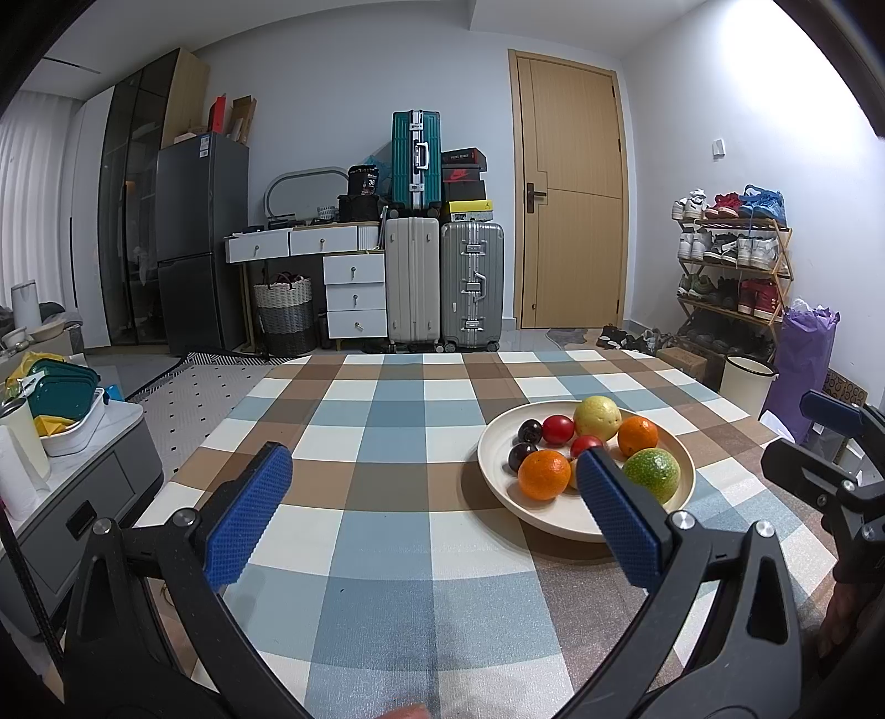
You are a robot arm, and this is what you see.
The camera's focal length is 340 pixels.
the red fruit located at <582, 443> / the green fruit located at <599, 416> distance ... 3.5 centimetres
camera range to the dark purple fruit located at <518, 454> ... 26.7 centimetres
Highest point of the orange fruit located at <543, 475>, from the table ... 4.0 centimetres
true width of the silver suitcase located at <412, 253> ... 29.0 centimetres
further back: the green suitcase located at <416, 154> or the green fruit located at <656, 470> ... The green suitcase
